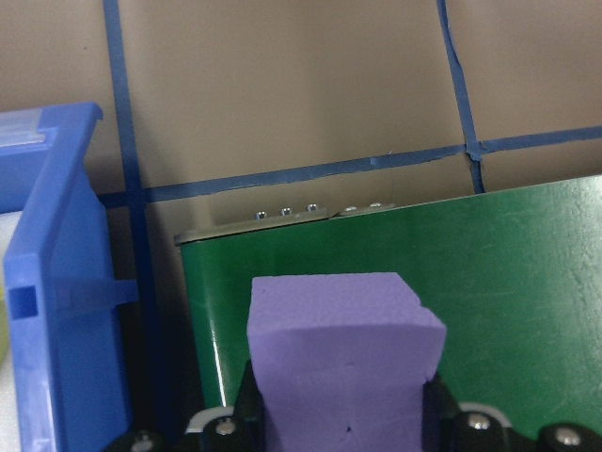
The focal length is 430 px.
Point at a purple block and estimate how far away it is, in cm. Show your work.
Location: (345, 346)
Opposite edges: (252, 362), (437, 362)
Span in the image = 437 - 252 = 185 px
Physical span ≈ 5.8 cm
Depth = focal length * physical span / span in the image = 430 * 5.8 / 185 = 13.5 cm
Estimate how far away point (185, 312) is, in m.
0.283
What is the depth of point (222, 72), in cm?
30.7
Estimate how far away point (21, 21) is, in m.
0.294
